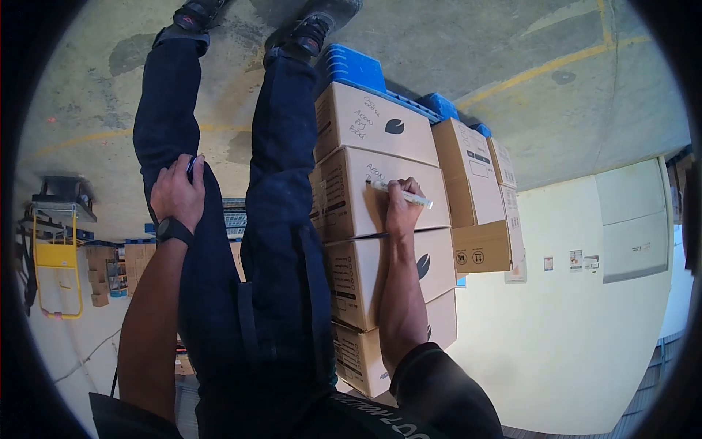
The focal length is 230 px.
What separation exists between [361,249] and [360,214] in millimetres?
67

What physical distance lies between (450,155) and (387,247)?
43.3 cm

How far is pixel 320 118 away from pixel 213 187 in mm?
300

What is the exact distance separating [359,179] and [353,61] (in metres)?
0.352

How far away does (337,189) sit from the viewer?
0.464m

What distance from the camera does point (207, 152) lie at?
992mm

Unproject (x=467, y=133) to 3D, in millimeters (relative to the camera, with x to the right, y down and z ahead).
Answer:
(408, -313, 726)

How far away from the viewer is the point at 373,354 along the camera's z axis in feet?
1.335

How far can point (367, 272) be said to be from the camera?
419 millimetres

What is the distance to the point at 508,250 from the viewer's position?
0.837 meters

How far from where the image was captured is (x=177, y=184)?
25.2cm

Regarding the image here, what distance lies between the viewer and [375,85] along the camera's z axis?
534 millimetres

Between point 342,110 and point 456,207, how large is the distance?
459mm

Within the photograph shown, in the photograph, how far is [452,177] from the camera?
2.243ft

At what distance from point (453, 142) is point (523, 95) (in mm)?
536

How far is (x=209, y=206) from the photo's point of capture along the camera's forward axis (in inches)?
13.01

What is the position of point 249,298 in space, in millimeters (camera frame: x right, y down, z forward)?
(-169, 126, 308)

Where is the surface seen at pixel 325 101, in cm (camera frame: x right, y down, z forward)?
(-7.7, -27.9, 48.7)
